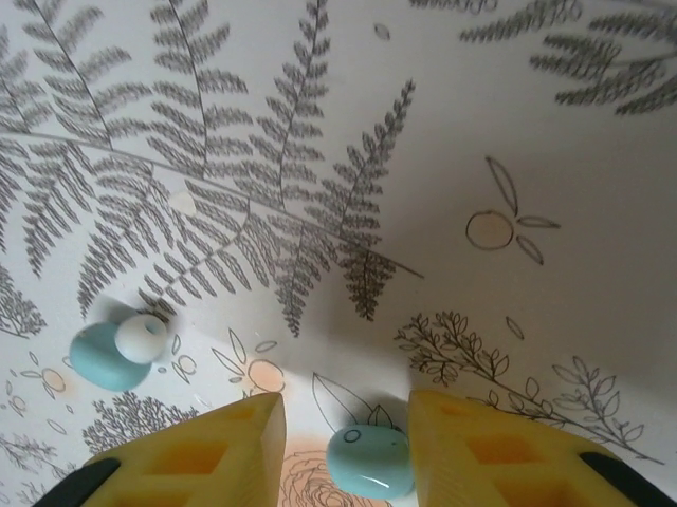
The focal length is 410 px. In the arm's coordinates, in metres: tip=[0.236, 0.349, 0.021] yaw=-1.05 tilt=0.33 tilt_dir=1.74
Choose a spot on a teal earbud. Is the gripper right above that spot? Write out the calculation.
Teal earbud: at (369, 463)
Where the gripper would land: (356, 388)
Gap right in the image ≈ 0.006 m
Gap up in the image ≈ -0.013 m
Image right, in the arm's axes = (cos(yaw), sin(yaw)) = (cos(-1.05), sin(-1.05)) = (0.498, -0.867)
Image up, in the arm's axes = (-sin(yaw), cos(yaw)) = (0.867, 0.498)
Move = gap right * image right + gap up * image up = 0.006 * (0.498, -0.867) + (-0.013) * (0.867, 0.498) = (-0.008, -0.012) m
Goal = tip + move = (0.236, 0.349) + (-0.008, -0.012) = (0.228, 0.337) m
Length of the move = sqrt((-0.008)^2 + (-0.012)^2) = 0.014 m
Lined up (within 0.02 m)? 0.014 < 0.02, so yes
